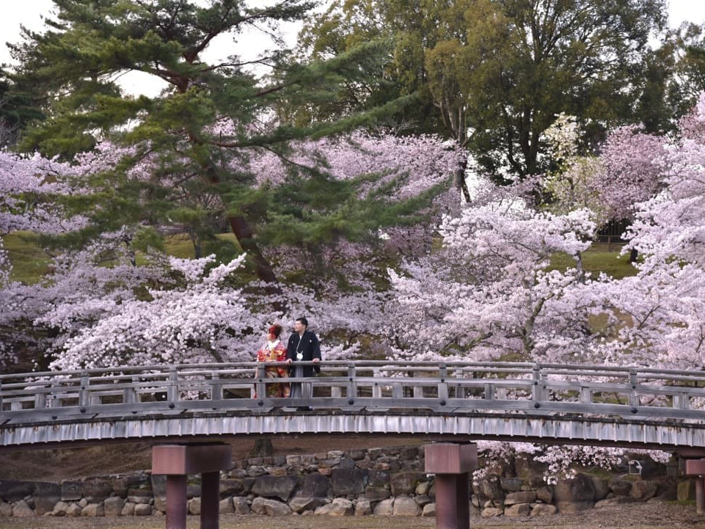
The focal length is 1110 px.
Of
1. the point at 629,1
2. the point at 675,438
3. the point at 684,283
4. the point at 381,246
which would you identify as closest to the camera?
the point at 675,438

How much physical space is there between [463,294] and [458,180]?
21.5 metres

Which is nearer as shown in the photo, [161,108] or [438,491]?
[438,491]

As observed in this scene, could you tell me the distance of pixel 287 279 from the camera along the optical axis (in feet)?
125

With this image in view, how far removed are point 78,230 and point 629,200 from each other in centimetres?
2726

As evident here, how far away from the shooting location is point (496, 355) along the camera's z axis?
2774 centimetres

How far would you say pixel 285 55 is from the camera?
3425cm

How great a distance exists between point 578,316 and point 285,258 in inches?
433

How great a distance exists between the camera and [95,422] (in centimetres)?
2061

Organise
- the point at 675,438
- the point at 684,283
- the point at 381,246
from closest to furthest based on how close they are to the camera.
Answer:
the point at 675,438, the point at 684,283, the point at 381,246

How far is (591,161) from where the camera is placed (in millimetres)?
46256

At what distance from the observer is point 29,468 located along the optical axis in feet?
110

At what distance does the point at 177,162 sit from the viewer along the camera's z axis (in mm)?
32834

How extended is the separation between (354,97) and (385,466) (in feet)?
78.8

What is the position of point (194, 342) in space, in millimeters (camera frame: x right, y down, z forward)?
(-4211, 2076, 29710)

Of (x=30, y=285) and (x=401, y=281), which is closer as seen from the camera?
(x=401, y=281)

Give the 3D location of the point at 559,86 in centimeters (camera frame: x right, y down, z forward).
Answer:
(918, -791, 4914)

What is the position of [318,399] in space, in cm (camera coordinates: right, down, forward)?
(-62, 241, 1982)

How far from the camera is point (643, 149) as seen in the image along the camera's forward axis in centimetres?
4868

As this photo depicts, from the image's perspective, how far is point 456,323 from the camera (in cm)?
2782

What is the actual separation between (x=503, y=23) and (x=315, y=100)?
16.6 meters

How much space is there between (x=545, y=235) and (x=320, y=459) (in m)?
8.88

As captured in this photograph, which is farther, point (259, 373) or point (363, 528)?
point (363, 528)
